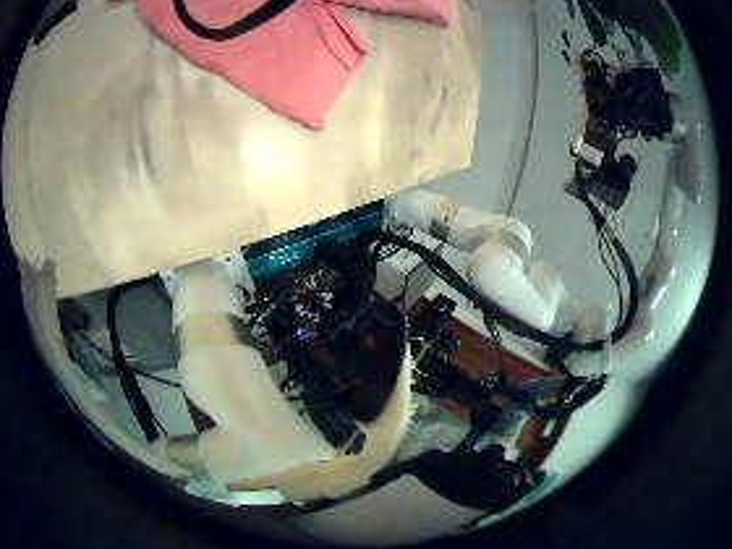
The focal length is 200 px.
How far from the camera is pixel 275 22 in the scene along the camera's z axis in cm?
7.1

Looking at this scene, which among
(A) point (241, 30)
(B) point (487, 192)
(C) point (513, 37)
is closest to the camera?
(A) point (241, 30)

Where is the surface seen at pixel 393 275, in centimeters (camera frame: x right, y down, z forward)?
(17.3, 1.2, 130.5)

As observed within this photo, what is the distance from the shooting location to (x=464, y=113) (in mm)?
400

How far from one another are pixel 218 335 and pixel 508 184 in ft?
4.157

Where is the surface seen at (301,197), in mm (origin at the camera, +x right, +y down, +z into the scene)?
(-91, -103, 256)

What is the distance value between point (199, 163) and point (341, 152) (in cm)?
19.1

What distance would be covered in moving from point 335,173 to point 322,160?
33mm

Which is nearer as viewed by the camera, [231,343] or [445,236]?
[231,343]

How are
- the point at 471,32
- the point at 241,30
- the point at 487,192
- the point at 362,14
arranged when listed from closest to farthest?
the point at 241,30, the point at 362,14, the point at 471,32, the point at 487,192

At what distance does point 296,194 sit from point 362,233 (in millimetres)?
240

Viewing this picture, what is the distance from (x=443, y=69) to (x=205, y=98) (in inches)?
18.57

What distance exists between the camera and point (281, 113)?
159 mm

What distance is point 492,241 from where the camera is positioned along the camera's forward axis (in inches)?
12.50

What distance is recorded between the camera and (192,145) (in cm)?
12.6

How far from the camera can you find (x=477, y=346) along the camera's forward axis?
4.589ft

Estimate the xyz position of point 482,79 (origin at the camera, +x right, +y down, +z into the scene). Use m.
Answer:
(0.650, -0.910, 0.578)

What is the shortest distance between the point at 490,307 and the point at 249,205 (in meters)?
0.373

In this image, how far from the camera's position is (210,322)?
179 millimetres

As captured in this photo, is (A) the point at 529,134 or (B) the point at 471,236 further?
(A) the point at 529,134

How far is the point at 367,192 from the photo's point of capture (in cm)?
33.3

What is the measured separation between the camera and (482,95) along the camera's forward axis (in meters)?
0.641
